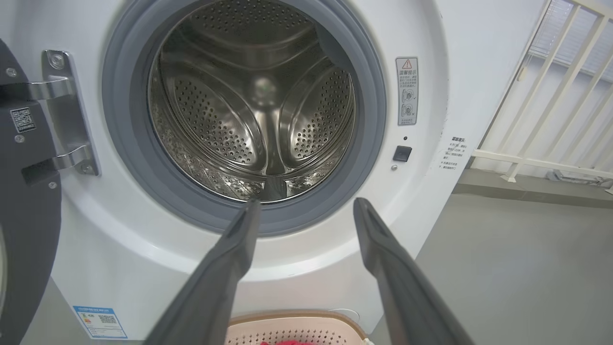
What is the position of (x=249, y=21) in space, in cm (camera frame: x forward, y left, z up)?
(50.9, 13.5, 37.0)

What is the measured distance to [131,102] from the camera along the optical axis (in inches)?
10.17

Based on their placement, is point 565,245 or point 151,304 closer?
point 151,304

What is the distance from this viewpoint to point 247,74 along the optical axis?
581 mm

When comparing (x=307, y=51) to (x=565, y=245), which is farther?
(x=565, y=245)

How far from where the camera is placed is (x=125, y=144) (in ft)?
0.897

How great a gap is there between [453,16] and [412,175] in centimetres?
19.9

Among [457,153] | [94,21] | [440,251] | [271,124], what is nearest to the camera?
[94,21]

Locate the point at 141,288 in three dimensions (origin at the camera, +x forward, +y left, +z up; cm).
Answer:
(37.5, 27.8, -16.9)

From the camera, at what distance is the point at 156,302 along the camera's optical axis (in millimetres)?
395

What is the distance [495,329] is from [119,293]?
926 mm

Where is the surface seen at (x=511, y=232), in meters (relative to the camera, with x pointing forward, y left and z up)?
(1.126, -0.998, -0.225)

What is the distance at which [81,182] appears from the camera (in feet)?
0.944

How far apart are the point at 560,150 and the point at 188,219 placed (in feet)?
7.203

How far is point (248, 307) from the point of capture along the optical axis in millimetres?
432

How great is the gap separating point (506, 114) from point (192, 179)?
1.835 m

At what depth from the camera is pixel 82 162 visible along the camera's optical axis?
271 millimetres

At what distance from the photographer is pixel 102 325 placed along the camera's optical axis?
16.38 inches

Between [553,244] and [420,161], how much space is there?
4.326 feet

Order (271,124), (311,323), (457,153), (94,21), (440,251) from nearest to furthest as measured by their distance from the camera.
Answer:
(94,21)
(457,153)
(311,323)
(271,124)
(440,251)

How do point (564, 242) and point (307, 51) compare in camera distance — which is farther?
point (564, 242)

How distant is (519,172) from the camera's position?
5.152 feet

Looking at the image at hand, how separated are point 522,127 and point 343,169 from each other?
1699 millimetres
